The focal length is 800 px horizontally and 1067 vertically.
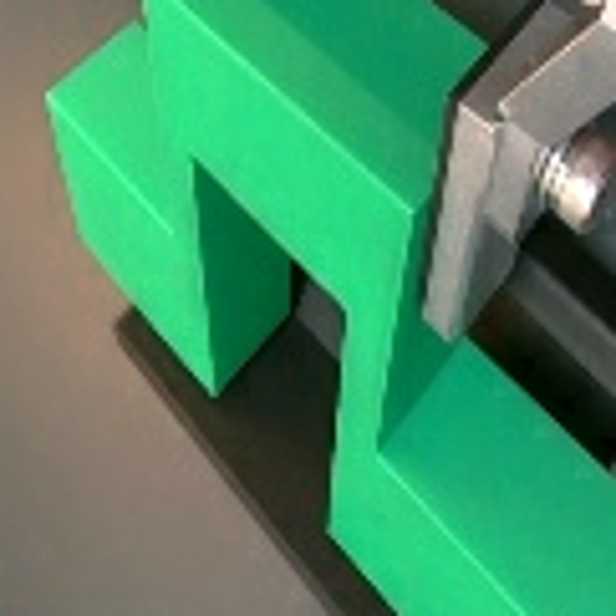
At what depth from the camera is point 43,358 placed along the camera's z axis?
29.9cm

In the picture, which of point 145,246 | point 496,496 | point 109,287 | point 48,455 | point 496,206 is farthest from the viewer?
point 48,455

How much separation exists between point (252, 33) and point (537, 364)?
3.96 inches

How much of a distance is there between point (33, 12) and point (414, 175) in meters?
0.21

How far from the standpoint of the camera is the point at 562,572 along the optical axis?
152 mm

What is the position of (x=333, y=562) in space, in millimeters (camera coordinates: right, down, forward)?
(6, 49, 203)

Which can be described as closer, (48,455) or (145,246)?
(145,246)

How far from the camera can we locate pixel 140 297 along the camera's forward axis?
0.22 m

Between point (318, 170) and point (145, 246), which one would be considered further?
point (145, 246)

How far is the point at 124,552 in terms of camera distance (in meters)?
0.28

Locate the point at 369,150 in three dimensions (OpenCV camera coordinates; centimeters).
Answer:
(0.9, -1.8, 12.4)

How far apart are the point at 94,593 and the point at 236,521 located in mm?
73

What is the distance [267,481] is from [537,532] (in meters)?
0.08

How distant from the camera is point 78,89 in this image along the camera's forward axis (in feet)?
0.67

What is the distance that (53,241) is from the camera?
292 millimetres

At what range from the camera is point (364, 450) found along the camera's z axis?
0.17 m

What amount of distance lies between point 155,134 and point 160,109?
37 millimetres

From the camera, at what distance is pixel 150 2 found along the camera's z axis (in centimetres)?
14.5

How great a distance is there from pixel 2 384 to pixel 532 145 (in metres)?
0.26

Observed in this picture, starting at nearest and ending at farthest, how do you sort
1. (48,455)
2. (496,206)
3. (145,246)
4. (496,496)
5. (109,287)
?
(496,206), (496,496), (145,246), (109,287), (48,455)

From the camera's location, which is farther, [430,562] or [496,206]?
[430,562]

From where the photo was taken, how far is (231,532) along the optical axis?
25.9 cm

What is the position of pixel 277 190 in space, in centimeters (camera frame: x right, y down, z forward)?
(-0.6, -1.6, 14.3)
